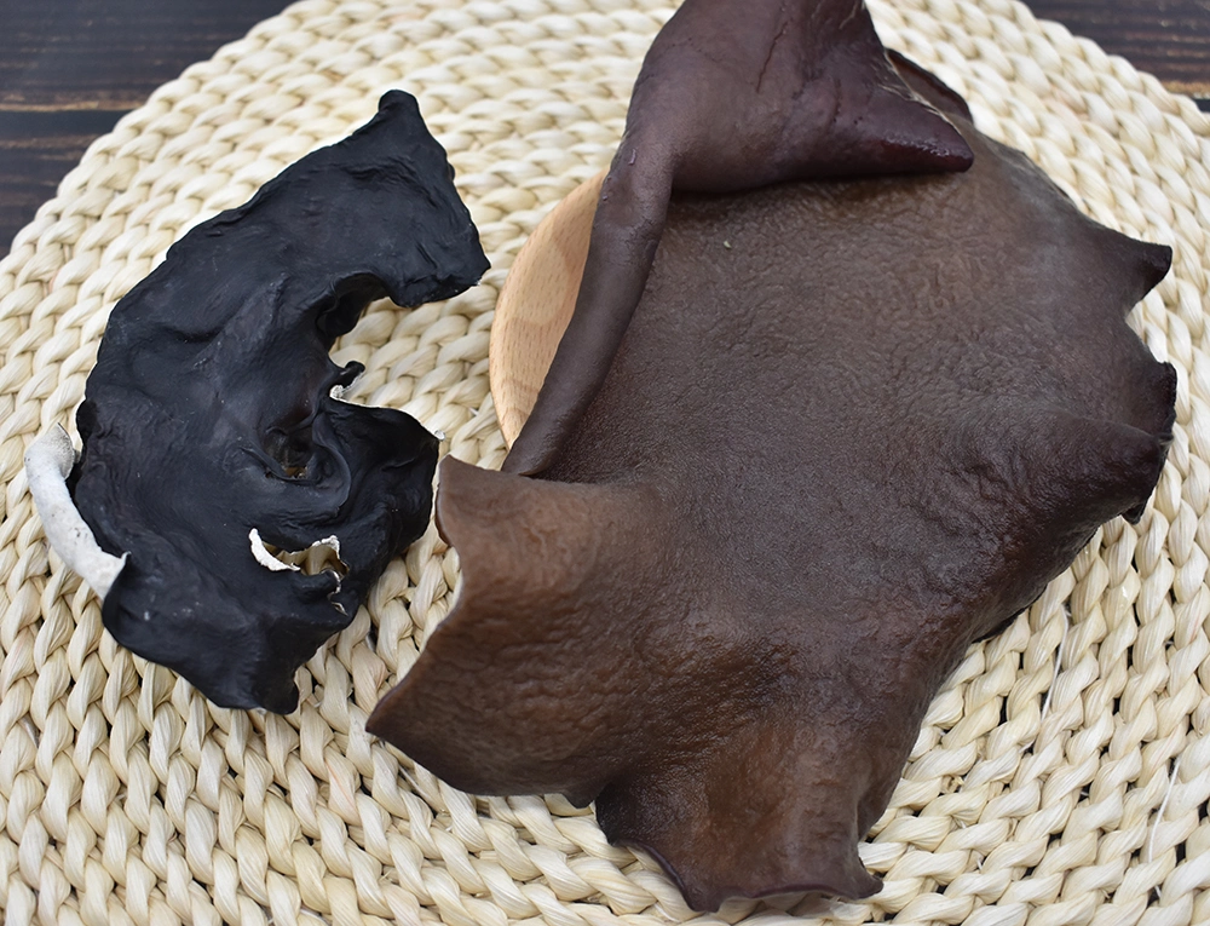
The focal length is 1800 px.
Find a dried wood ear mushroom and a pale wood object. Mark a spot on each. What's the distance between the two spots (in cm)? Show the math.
Dried wood ear mushroom: at (266, 415), depth: about 22.7 cm
Pale wood object: at (539, 304), depth: about 24.8 cm
Difference across the image: about 3.7 cm
Depth difference = 24.8 - 22.7 = 2.1 cm
Total distance = sqrt(difference across the image^2 + depth difference^2) = sqrt(3.7^2 + 2.1^2) = 4.3 cm
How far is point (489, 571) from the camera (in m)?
0.20
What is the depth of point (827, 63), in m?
0.24
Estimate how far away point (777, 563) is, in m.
0.22
